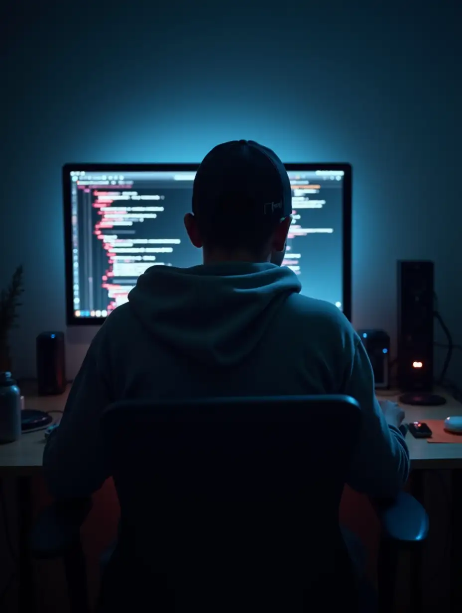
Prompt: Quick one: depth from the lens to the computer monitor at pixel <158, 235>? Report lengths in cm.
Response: About 218.1cm.

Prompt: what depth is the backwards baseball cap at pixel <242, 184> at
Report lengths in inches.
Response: The backwards baseball cap at pixel <242, 184> sits about 61.7in away.

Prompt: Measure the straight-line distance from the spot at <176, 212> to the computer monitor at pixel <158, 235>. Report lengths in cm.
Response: It's about 6.8cm.

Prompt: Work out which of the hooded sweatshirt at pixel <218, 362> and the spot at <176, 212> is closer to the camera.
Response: That's the hooded sweatshirt at pixel <218, 362>.

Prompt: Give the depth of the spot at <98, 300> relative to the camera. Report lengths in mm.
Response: I'd estimate 2213mm.

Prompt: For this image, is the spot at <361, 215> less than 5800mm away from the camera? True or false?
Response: true

